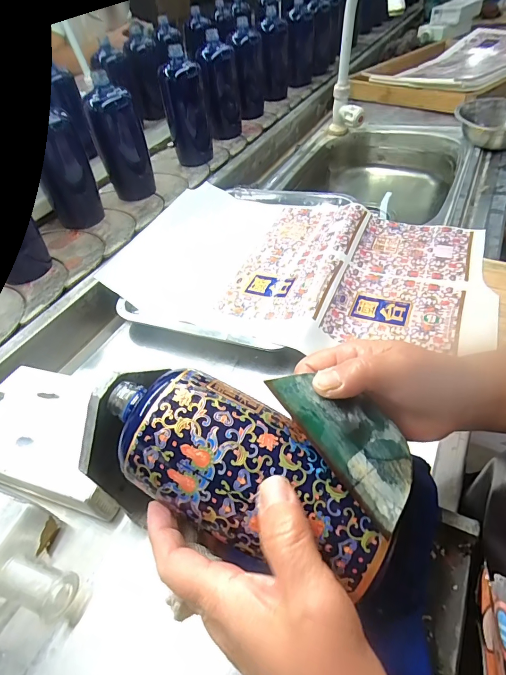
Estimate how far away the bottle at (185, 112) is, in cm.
74.7
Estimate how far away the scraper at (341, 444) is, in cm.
21.6
